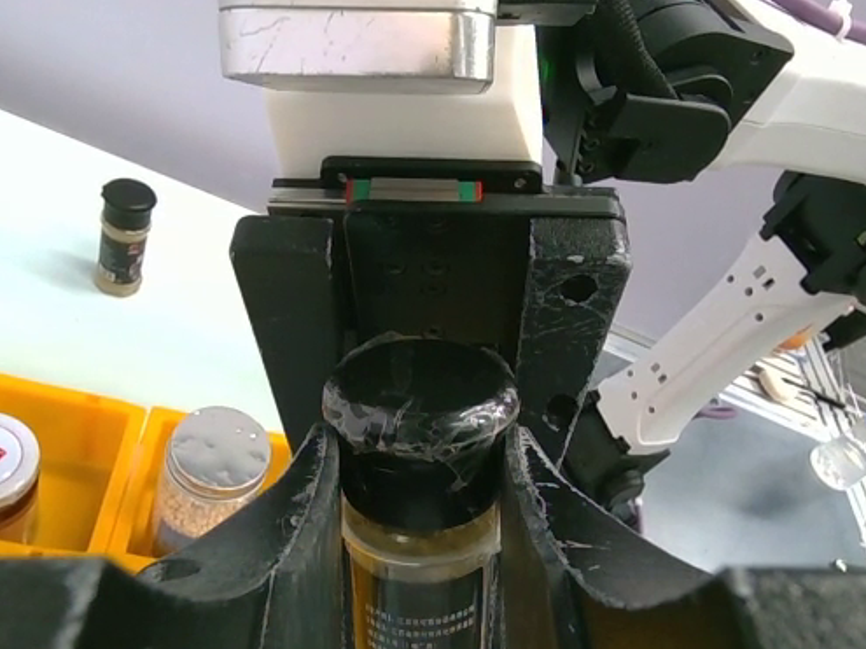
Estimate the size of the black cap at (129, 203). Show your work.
True size ≈ 4.3 cm
Opposite edges: (129, 179), (129, 230)
Apparent size = 230 - 179 = 51 px
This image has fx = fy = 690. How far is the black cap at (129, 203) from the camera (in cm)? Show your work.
Depth = focal length * true size / apparent size = 690 * 4.3 / 51 = 58.2 cm
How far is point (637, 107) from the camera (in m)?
0.211
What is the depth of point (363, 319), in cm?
17.0
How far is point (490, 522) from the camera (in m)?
0.147
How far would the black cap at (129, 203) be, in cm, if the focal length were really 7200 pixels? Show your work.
Depth = focal length * true size / apparent size = 7200 * 4.3 / 51 = 607.1 cm
